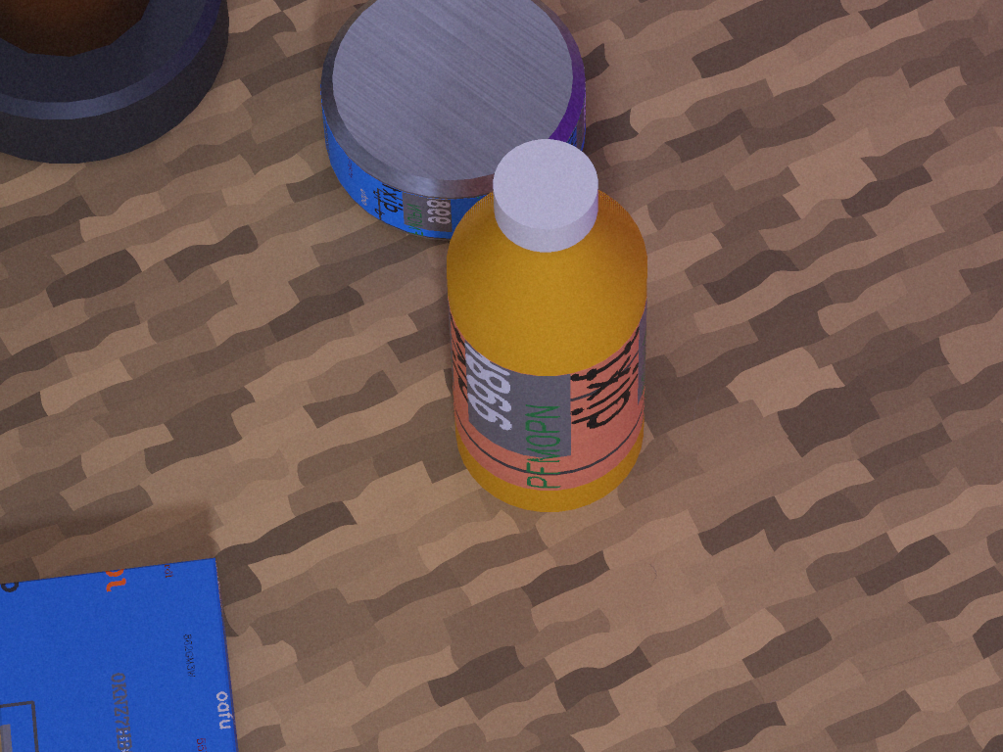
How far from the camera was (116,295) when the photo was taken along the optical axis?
1423 mm

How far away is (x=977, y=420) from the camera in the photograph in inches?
54.95

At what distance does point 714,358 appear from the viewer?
140.8 centimetres

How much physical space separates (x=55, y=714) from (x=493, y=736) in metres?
0.13

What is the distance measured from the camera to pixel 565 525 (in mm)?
1381

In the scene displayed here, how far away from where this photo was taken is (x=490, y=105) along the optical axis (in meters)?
1.41

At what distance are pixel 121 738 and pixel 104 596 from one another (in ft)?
0.15

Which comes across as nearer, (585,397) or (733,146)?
(585,397)

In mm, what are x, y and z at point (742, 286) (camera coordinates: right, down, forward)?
(77, -29, 1420)

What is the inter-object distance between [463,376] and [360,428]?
0.07 meters

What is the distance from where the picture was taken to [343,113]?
1.41 meters

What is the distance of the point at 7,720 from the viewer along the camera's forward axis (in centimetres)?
132.0

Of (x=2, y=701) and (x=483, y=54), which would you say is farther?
(x=483, y=54)

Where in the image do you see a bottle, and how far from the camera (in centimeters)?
[548,333], 128.8 centimeters

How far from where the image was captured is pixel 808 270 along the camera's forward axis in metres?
1.42

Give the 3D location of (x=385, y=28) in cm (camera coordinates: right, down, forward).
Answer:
(-3.7, -11.2, 142.8)

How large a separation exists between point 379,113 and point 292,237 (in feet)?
0.17
